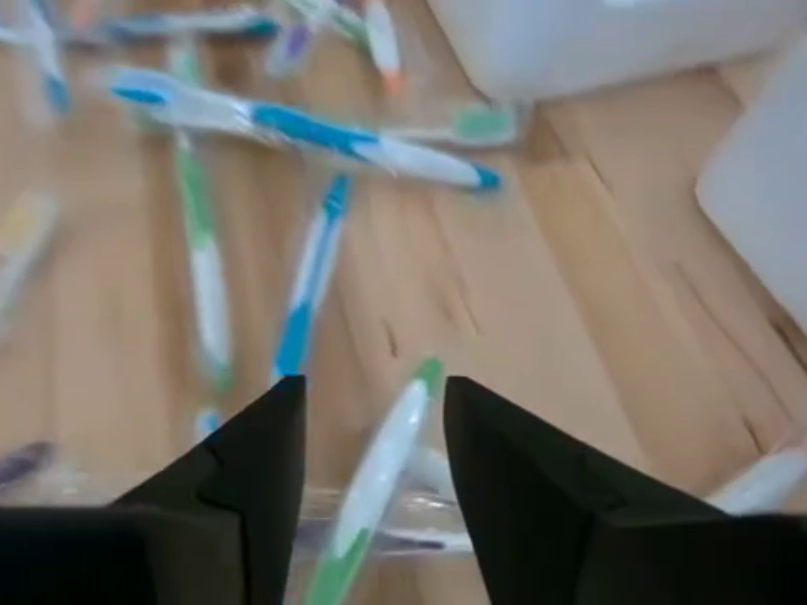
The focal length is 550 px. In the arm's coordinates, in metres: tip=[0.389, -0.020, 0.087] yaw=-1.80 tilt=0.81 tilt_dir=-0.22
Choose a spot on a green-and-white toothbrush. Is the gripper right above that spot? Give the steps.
Green-and-white toothbrush: pixel (387, 457)
Going straight down, the gripper lands at: (357, 472)
Gap right in the picture ≈ 0.010 m
Gap up in the picture ≈ 0.004 m
Picture right, in the arm's axes = (cos(yaw), sin(yaw)) = (cos(-1.80), sin(-1.80)) = (-0.227, -0.974)
Picture up, in the arm's axes = (-sin(yaw), cos(yaw)) = (0.974, -0.227)
Move = gap right * picture right + gap up * picture up = 0.010 * (-0.227, -0.974) + 0.004 * (0.974, -0.227) = (0.002, -0.011) m
Target = tip + move = (0.389, -0.020) + (0.002, -0.011) = (0.391, -0.031) m
Distance to move = sqrt(0.002^2 + (-0.011)^2) = 0.011 m
Lined up (within 0.02 m)? 0.011 < 0.02, so yes
